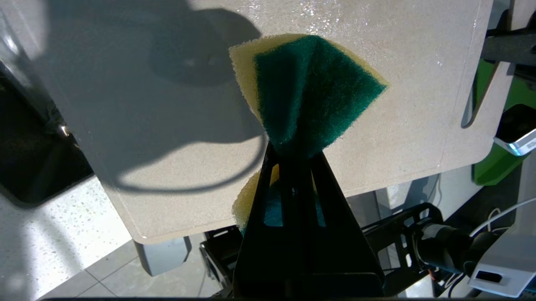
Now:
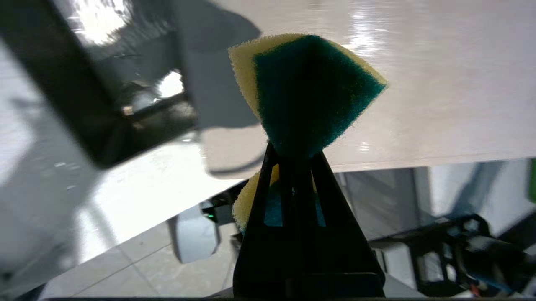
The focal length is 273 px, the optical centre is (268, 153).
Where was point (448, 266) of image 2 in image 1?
[407, 254]
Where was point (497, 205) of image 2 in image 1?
[445, 191]
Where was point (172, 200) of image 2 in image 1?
[118, 228]
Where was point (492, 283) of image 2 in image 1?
[444, 268]
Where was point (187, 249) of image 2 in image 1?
[156, 260]
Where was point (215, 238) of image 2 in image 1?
[185, 246]
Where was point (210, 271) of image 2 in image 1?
[184, 278]
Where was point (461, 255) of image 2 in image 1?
[416, 244]
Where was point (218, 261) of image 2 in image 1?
[192, 267]
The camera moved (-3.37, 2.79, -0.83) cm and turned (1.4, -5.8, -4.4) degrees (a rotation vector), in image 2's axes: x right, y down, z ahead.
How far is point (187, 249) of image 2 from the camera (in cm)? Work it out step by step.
In image 1: (156, 260)
Lens distortion: small
With the camera's turn undone = (156, 260) rotated by (-1.4, 5.8, 4.4) degrees = (178, 256)
Disparity in x = 178 − 187 = -9 px, too small to triangulate
Depth ≈ 104.7 cm
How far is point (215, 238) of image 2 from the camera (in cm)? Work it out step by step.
In image 1: (185, 246)
Lens distortion: small
With the camera's turn undone = (185, 246) rotated by (-1.4, 5.8, 4.4) degrees = (207, 245)
Disparity in x = 207 − 215 = -8 px, too small to triangulate
Depth ≈ 108.3 cm
